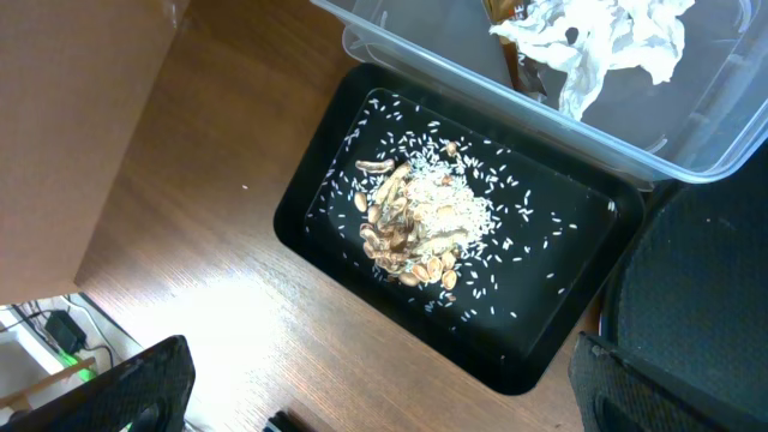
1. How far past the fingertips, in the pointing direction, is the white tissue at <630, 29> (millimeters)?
Still 241 millimeters.
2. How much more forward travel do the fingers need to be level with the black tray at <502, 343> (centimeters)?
That'd be 18.8 centimeters.
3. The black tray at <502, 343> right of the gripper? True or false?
True.
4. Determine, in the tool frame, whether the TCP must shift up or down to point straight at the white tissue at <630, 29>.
It's up in the gripper's frame.
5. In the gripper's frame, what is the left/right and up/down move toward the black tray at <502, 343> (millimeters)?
It's 103 millimeters right and 178 millimeters down.
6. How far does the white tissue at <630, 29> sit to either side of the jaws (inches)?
7.0 inches right, roughly.
